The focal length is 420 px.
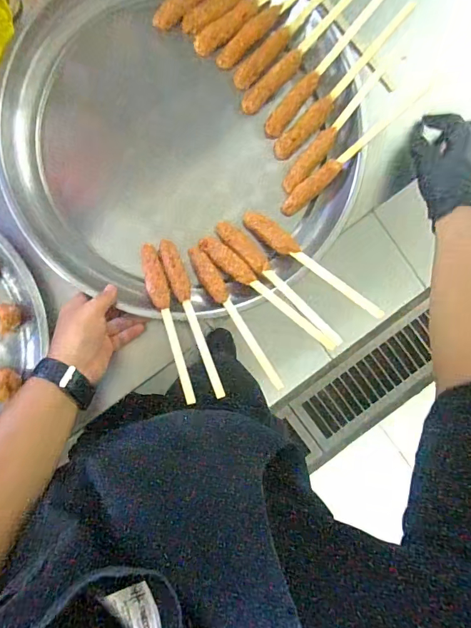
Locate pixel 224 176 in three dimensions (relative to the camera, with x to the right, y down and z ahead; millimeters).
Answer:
(-16, -179, 559)

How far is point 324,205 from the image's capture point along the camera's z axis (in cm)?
55.1

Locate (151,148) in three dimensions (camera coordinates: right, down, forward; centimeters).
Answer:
(-11.1, -21.4, 54.8)

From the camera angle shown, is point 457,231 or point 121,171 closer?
point 457,231

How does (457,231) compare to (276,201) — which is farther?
(276,201)

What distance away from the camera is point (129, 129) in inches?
21.27

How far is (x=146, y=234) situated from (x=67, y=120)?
16.6cm

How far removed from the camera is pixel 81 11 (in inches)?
20.00

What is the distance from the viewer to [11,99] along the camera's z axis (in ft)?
1.606

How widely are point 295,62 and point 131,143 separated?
0.228m

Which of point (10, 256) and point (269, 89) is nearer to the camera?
point (10, 256)

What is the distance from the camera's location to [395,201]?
0.562 m

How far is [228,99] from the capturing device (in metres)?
0.554

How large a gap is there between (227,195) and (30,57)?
280 mm

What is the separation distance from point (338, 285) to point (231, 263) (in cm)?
13.3

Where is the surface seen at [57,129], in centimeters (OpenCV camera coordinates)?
(-22.2, -22.8, 51.7)

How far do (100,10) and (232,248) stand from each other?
0.325 metres

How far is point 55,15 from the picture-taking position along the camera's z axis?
1.629 ft

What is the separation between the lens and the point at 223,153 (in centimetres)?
55.9

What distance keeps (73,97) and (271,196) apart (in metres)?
0.275

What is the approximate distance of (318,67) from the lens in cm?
54.6
